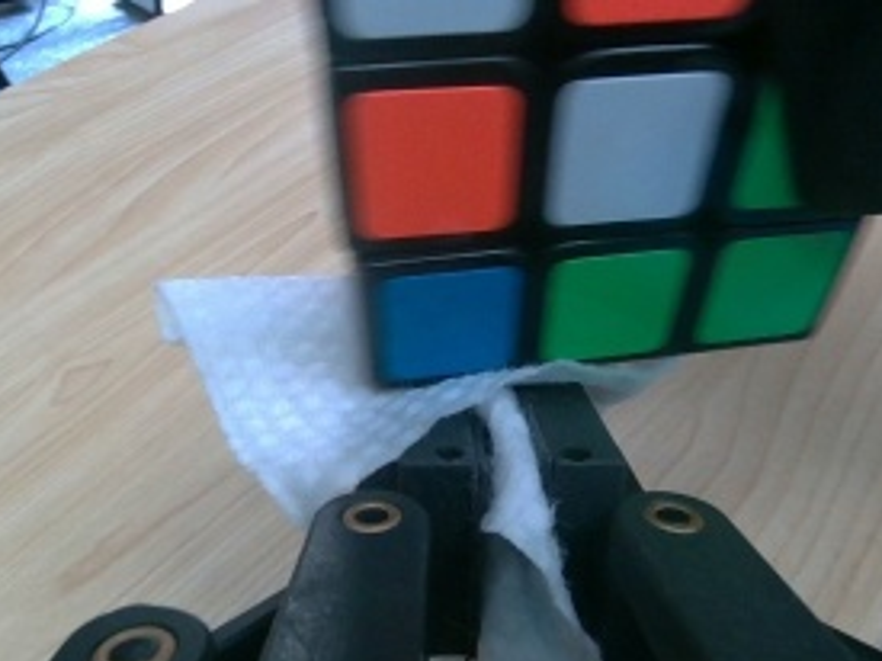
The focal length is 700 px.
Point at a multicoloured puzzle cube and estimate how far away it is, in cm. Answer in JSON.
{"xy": [585, 229], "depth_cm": 7.0}
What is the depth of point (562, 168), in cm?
6.5
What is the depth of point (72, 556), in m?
0.182
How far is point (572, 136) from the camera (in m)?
0.063
